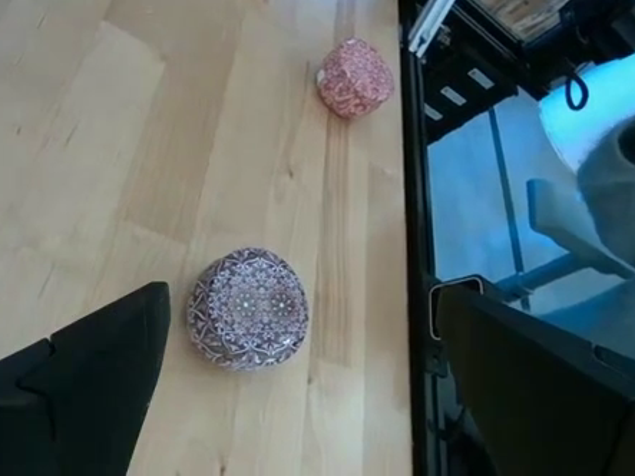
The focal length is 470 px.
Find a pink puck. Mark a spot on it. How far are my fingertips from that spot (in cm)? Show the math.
Where the fingertips would meet: pixel (302, 303), depth ≈ 11.0 cm
Pink puck: pixel (356, 82), depth ≈ 37.7 cm
Forward = object depth − fingertip depth = 37.7 − 11.0 = 26.7 cm
Right of the fingertips ≈ 6.9 cm
Down from the fingertips ≈ -13.3 cm
Distance = √(forward² + right² + down²) = √(26.7² + 6.9² + (-13.3)²) = 30.6 cm
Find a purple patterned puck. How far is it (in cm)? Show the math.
Position in the image: (247, 306)
Edge pixels: (247, 248), (247, 369)
Size in pixels = 369 − 248 = 121 px
Actual size ≈ 6.2 cm
Distance = focal length × actual size ÷ size in pixels = 470 × 6.2 ÷ 121 = 24.1 cm
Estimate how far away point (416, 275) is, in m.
0.387
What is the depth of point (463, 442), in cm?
33.8
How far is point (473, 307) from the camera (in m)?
0.092
